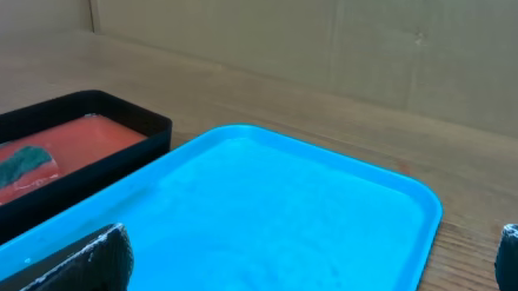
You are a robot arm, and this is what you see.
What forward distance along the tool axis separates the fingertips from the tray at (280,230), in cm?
20.2 centimetres
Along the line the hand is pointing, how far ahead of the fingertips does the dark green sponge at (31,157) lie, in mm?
263 millimetres
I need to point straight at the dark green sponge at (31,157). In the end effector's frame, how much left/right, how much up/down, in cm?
29.5 centimetres left, 14.3 centimetres down
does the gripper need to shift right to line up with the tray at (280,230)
No
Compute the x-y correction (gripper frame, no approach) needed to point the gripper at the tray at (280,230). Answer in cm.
3.0 centimetres left, 18.2 centimetres down
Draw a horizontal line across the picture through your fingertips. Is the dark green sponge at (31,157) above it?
Yes
